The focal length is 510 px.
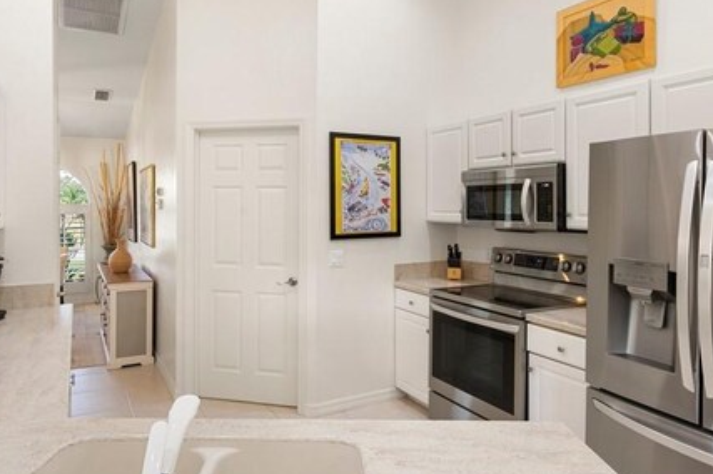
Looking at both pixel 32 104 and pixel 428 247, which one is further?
pixel 428 247

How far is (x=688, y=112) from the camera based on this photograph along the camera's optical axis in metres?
2.40

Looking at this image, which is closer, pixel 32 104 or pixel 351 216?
pixel 32 104

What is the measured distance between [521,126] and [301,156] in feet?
4.81

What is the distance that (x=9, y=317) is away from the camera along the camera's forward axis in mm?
2525

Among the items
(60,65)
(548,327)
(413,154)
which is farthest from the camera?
(60,65)

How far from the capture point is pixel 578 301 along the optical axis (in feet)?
10.1

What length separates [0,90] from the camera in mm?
2432

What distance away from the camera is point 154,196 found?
16.2 ft

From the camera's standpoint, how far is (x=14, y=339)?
7.07ft

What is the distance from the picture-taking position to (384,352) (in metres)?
3.81

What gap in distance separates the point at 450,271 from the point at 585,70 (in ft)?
5.38

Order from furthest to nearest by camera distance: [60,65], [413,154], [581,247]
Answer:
1. [60,65]
2. [413,154]
3. [581,247]

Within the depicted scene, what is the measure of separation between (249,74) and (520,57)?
1928 millimetres

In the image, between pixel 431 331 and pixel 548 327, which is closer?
pixel 548 327

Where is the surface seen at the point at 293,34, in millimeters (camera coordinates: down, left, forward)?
(-1434, 451, 3489)

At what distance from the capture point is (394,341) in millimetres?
3835

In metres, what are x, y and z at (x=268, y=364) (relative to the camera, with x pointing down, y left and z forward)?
(0.93, 0.65, 3.73)

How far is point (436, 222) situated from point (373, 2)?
1.72 meters

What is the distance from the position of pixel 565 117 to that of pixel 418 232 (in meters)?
1.39

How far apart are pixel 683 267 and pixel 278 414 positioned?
8.75 ft

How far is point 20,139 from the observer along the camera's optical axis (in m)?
2.66

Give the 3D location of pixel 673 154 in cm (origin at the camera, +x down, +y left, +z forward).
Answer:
(-31, -117, 194)
